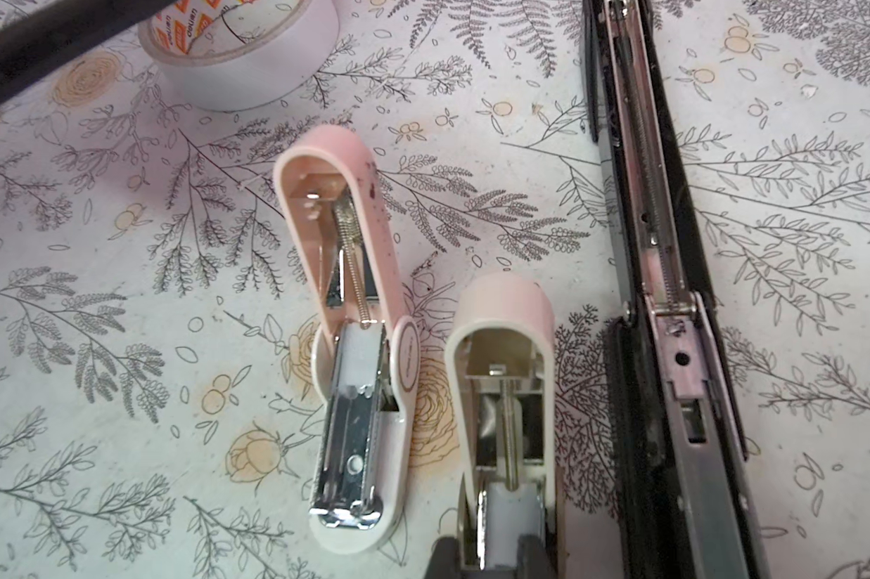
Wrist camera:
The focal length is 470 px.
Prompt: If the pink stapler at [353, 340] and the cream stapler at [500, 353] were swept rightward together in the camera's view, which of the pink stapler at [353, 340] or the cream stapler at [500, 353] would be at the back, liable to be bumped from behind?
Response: The pink stapler.

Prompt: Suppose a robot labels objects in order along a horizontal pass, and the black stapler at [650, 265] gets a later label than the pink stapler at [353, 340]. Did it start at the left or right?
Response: Left.

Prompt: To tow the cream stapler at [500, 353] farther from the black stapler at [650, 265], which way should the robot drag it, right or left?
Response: Left.

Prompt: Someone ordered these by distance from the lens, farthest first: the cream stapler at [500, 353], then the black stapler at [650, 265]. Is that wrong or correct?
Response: Wrong.

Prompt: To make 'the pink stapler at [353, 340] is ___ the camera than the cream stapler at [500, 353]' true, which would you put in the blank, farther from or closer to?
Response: Farther from.

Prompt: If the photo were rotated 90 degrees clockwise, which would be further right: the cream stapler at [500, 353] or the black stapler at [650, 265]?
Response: The black stapler.

